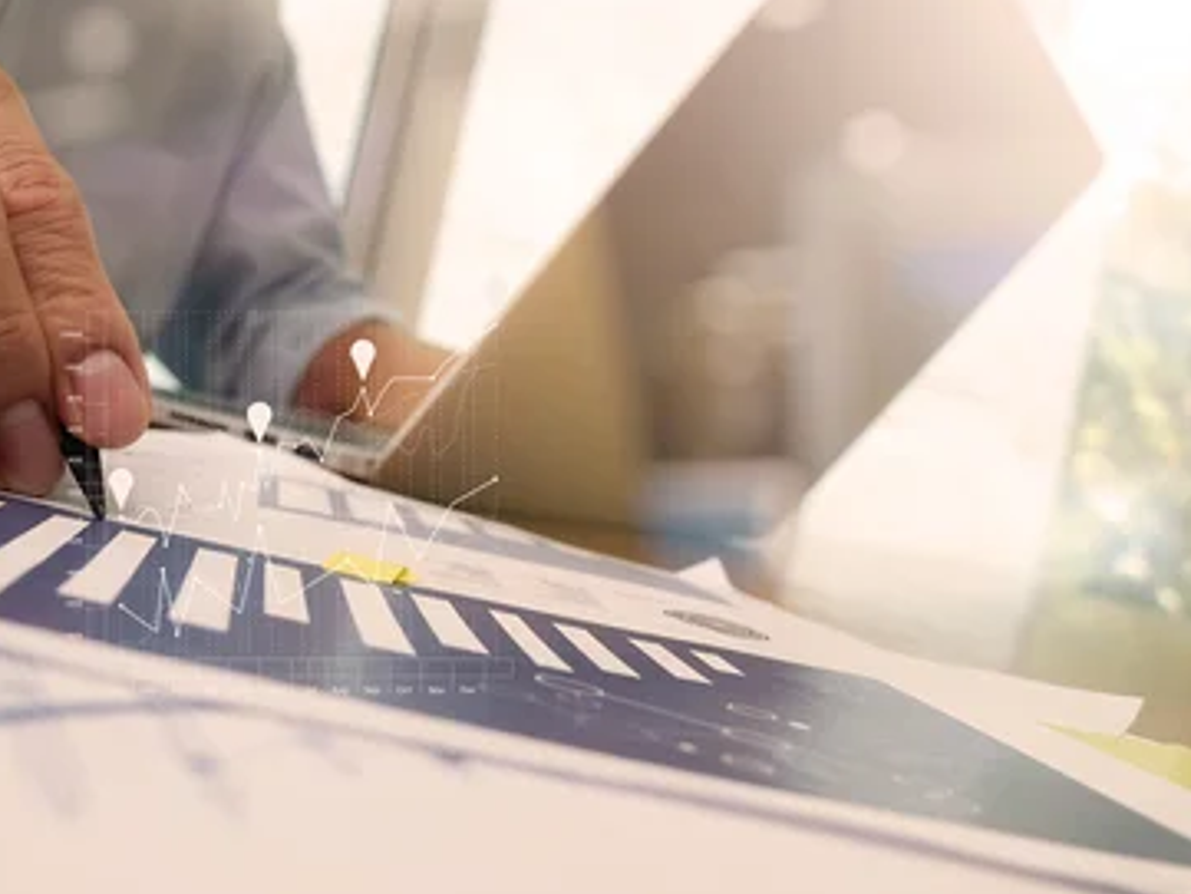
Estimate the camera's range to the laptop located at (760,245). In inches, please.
I'd estimate 19.1 inches.

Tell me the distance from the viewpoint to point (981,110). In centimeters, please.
It's about 49.9 centimeters away.

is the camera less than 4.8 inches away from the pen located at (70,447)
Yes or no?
no

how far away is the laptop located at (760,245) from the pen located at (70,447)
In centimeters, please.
Best guess: 28.8 centimeters.

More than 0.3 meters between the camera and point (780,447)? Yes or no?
yes

